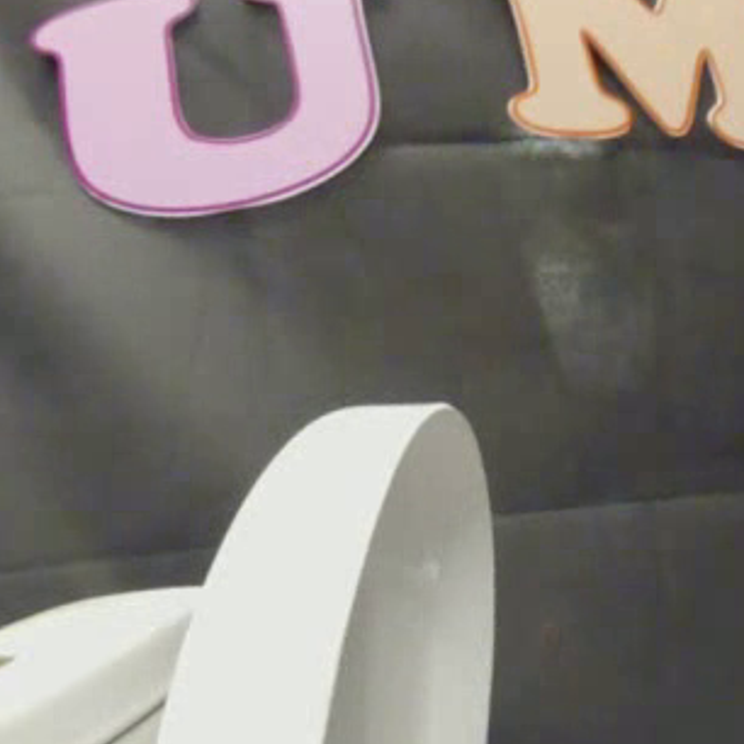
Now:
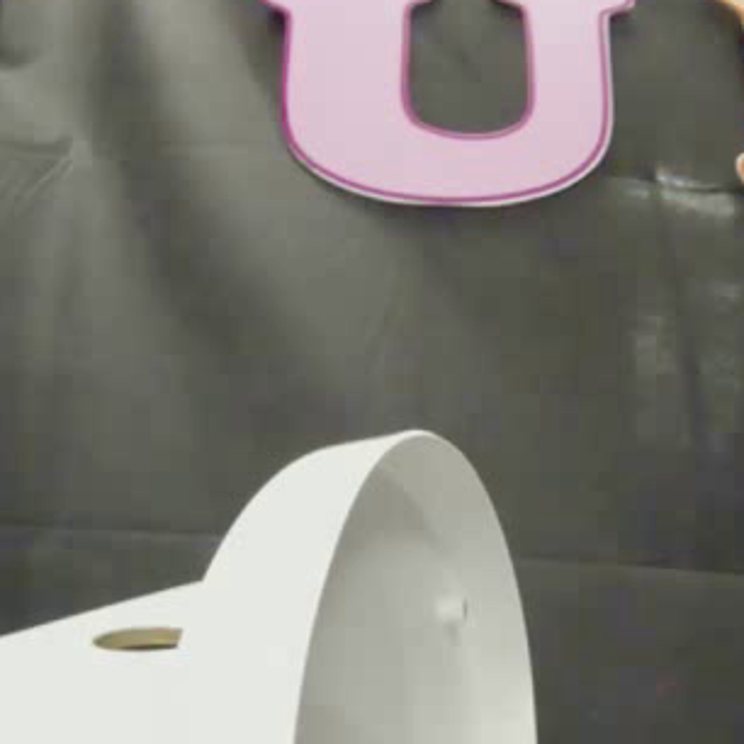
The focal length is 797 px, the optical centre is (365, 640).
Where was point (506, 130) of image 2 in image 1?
[279, 124]
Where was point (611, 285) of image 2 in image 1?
[413, 252]
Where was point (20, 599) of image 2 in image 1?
out of view
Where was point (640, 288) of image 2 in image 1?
[442, 248]
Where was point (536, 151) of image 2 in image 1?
[310, 139]
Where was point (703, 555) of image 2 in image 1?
[559, 497]
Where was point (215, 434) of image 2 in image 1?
[64, 468]
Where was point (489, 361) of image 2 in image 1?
[303, 348]
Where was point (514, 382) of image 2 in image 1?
[330, 364]
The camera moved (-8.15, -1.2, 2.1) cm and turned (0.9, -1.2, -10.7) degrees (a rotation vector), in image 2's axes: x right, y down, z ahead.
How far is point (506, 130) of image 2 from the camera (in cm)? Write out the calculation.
In image 1: (279, 124)
Lens distortion: too large to triangulate
Depth by eye ≈ 49.5 cm
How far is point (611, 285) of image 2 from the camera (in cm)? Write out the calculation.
In image 1: (413, 252)
Lens distortion: too large to triangulate
Depth by eye ≈ 53.9 cm
